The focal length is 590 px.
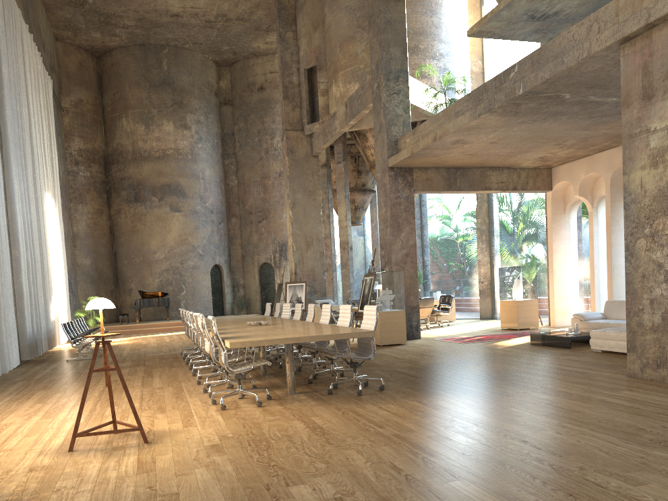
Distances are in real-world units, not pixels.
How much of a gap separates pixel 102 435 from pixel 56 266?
13496 millimetres

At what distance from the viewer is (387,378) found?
7836 millimetres

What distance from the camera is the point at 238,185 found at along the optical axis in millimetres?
27894

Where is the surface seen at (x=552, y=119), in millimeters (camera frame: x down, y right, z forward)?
(-2154, 3624, 10211)

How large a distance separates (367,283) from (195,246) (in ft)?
90.8

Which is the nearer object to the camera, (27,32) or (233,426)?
(233,426)

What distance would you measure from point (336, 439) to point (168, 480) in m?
1.43

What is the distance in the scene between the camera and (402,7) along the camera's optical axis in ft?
45.3

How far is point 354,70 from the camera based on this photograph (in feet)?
56.9

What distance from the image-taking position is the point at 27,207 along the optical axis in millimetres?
13993

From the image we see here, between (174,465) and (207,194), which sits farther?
(207,194)

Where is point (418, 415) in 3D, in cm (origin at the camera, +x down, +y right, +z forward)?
(156, 81, 550)

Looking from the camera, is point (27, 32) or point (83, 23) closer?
point (27, 32)

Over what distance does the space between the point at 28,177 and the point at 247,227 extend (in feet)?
43.8

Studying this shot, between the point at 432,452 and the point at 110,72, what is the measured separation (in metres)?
25.2

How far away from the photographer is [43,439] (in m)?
5.31

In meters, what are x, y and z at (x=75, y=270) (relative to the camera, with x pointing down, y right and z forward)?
(0.80, -10.39, 23.96)

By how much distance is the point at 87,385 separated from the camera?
4985mm

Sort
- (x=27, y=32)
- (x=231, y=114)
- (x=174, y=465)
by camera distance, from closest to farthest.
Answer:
1. (x=174, y=465)
2. (x=27, y=32)
3. (x=231, y=114)

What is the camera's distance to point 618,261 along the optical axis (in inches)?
504

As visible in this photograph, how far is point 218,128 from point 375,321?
72.3 ft

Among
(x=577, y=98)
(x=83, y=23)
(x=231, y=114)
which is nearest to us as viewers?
(x=577, y=98)

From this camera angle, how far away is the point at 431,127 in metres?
11.9
